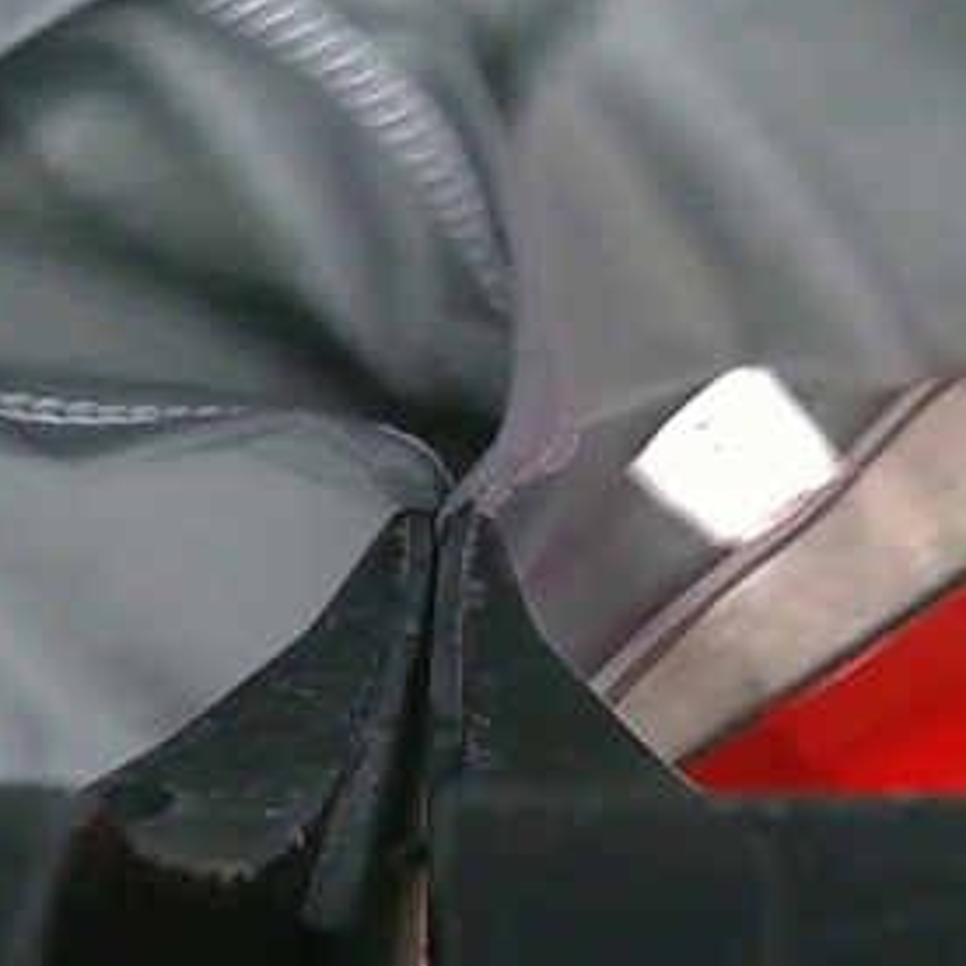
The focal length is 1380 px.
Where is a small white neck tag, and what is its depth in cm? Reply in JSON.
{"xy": [736, 456], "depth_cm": 22.6}
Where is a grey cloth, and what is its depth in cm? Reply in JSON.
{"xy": [61, 78], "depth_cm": 16.4}
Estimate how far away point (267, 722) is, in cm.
8.9
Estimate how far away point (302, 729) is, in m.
0.087
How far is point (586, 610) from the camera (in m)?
0.238
